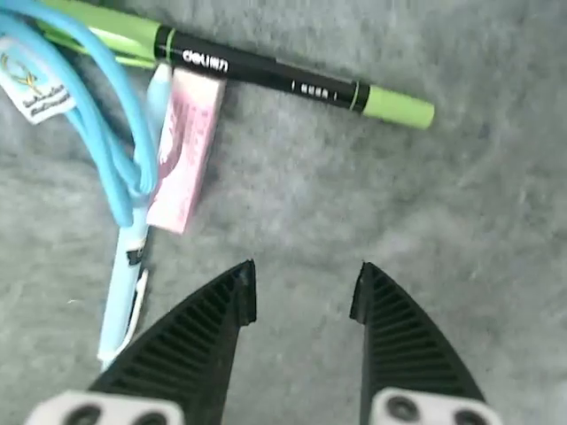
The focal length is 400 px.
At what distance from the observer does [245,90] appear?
0.535 ft

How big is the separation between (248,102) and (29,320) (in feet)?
0.532

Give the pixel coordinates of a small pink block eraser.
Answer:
(184,146)

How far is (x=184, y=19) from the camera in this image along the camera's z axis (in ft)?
0.504

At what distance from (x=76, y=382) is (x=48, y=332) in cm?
3.4

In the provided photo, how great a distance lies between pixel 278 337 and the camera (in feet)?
0.675

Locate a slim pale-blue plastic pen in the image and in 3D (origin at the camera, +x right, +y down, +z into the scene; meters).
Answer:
[125, 283], at (-0.079, 0.034, 0.191)

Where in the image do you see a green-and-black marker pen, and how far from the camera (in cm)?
(267, 72), 15.4 cm

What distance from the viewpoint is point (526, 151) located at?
0.566 feet

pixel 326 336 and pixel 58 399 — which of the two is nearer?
pixel 58 399

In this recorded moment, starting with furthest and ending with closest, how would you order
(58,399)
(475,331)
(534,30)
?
(475,331)
(534,30)
(58,399)

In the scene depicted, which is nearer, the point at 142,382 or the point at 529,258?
the point at 142,382

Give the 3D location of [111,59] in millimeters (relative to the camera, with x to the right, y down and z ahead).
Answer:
(-63, -53, 140)

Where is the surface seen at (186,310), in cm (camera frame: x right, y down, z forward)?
(-2.8, 2.6, 10.5)

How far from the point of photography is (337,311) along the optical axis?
0.199 metres

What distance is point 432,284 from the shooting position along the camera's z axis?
0.636 ft

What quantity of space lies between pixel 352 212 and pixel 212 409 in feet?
0.365

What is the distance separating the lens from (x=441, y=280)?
19.3 cm

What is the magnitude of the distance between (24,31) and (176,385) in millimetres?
138

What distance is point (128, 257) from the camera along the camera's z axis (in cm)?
18.4
